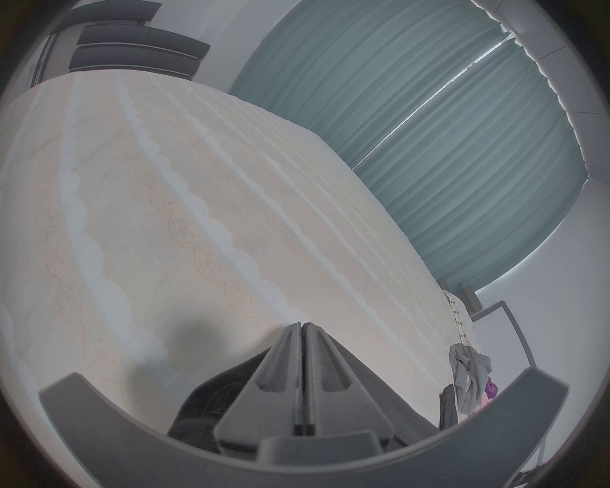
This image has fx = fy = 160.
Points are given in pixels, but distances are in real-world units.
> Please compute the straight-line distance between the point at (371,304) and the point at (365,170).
About 51.8 inches
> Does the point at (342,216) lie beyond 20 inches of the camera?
No
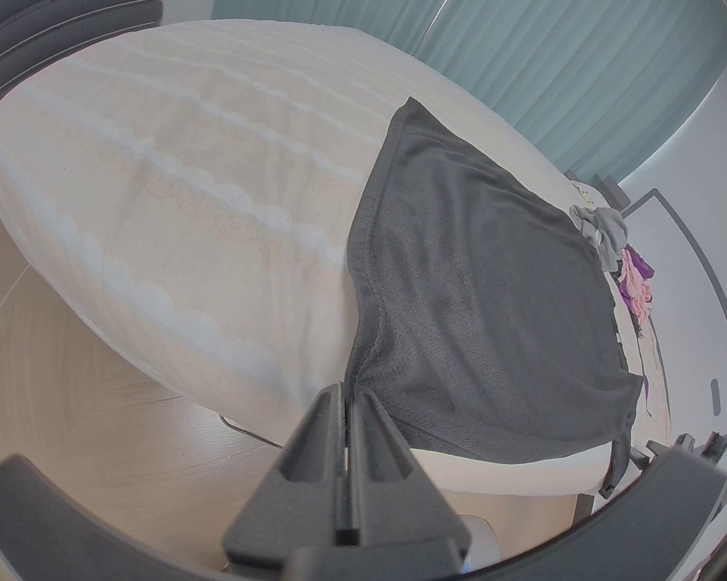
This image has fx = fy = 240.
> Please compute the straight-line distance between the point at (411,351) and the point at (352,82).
About 15.4 inches
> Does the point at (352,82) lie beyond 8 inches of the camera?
Yes
